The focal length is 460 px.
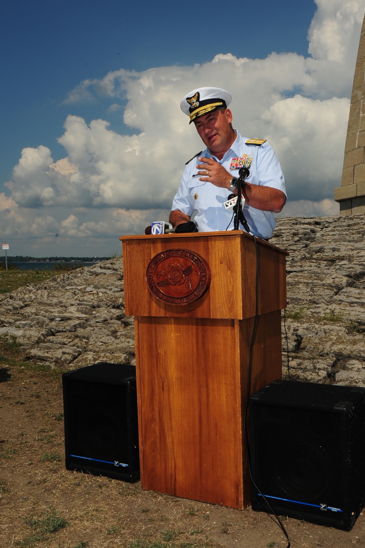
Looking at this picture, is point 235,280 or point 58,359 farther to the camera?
point 58,359

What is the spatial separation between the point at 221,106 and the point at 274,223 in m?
0.83

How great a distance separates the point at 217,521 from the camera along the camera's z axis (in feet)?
8.23

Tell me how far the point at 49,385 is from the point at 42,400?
0.58 meters

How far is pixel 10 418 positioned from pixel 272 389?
3070mm

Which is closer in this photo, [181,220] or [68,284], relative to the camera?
[181,220]

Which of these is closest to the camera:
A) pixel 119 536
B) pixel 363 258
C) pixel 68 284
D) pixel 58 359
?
pixel 119 536

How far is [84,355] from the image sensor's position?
21.9ft

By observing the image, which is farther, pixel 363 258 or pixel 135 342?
pixel 363 258

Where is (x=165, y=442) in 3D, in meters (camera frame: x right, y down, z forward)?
(-0.10, 1.01, 2.75)

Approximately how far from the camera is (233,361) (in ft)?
8.26

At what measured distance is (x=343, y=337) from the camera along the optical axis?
19.5ft

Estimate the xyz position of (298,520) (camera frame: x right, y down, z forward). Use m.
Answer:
(0.64, 1.35, 2.52)

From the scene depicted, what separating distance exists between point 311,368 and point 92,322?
4.51 meters

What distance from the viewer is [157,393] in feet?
9.07

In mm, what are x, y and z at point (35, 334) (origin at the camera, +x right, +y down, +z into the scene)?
(-2556, 1045, 7977)

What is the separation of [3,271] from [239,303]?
22009mm

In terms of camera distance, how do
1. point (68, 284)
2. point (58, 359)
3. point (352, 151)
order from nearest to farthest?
point (58, 359), point (68, 284), point (352, 151)

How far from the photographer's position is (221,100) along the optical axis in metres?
2.98

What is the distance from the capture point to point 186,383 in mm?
2666

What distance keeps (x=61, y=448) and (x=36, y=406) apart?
4.45 ft

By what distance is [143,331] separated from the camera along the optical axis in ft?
9.14

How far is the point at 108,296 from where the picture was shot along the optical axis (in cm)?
1006
